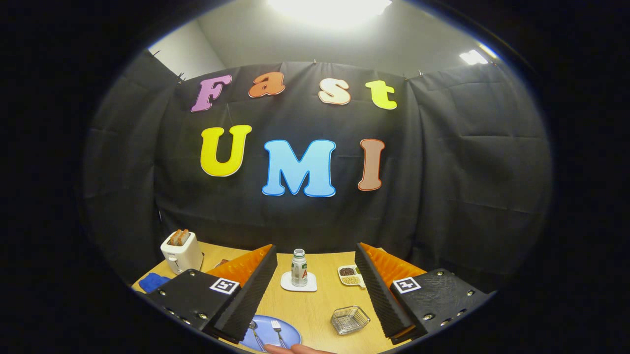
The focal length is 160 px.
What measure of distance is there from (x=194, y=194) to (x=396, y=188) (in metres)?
1.134

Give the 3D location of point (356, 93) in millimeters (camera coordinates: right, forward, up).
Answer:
(219, 788, 603)

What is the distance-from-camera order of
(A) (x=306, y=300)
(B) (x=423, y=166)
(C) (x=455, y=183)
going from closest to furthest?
1. (A) (x=306, y=300)
2. (C) (x=455, y=183)
3. (B) (x=423, y=166)

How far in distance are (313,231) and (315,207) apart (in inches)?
5.79

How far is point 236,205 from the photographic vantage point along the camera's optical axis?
744 mm

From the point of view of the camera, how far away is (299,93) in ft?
2.480

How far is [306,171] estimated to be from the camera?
77.5 cm

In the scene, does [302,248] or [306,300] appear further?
[302,248]

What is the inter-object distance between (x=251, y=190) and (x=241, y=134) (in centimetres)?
33.7

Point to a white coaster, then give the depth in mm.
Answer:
(287, 284), 501 mm

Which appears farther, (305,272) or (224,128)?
(224,128)

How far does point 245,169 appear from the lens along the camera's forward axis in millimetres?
745

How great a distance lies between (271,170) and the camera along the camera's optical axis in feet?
2.487

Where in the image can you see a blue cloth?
[152, 282]

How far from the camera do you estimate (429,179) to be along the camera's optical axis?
0.762 metres

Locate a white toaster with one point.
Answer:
[181,251]

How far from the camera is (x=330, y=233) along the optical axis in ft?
2.635

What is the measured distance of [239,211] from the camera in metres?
0.746

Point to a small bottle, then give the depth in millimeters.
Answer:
[299,268], 480 millimeters

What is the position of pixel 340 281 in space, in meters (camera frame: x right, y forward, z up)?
(0.089, 0.539, -0.460)

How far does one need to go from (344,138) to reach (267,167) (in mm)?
421

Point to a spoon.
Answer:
[255,332]

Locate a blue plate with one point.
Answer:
(290, 333)
